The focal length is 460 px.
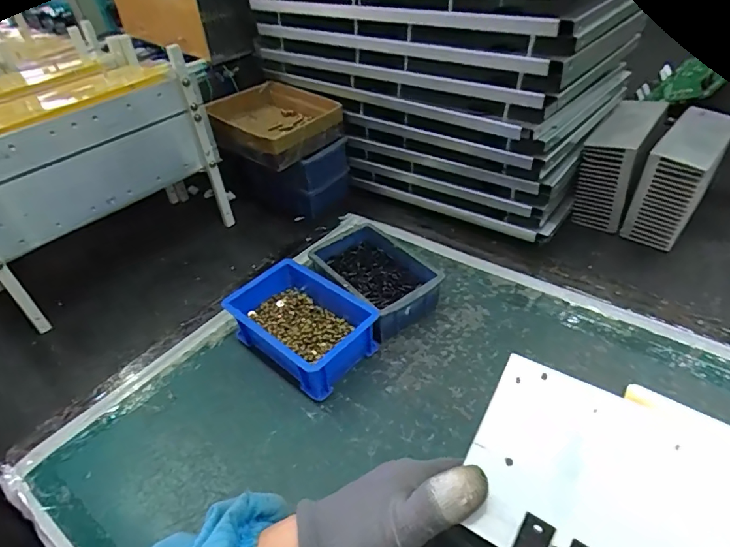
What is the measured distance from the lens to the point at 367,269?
55.1 centimetres

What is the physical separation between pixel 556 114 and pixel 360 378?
1.186 feet

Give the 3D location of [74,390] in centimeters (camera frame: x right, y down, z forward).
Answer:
(-30.4, 12.2, 48.6)

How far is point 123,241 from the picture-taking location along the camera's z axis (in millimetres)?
657

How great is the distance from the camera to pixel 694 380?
17.43 inches

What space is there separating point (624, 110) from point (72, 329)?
0.788m

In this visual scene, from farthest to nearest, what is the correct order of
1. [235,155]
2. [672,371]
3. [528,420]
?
1. [235,155]
2. [672,371]
3. [528,420]

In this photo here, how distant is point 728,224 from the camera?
2.079 feet

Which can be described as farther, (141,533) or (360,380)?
(360,380)

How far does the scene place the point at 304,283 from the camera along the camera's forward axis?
546 mm

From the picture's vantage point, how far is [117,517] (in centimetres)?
38.1

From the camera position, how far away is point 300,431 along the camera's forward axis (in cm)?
43.3

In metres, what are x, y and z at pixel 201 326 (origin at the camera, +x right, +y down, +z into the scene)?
(-0.192, 0.062, 0.544)

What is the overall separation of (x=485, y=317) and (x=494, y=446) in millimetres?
273

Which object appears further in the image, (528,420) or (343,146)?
(343,146)

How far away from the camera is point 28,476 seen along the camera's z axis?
0.419 m

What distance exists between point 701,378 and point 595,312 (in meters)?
0.115

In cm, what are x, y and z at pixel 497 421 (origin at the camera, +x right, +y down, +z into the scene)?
(7.6, 8.6, 26.8)

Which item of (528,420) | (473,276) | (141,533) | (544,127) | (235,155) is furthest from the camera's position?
(235,155)

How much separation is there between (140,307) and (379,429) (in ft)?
1.138

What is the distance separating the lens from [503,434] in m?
0.264

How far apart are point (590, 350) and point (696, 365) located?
9.4cm

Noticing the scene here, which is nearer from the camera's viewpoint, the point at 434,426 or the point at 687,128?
the point at 434,426
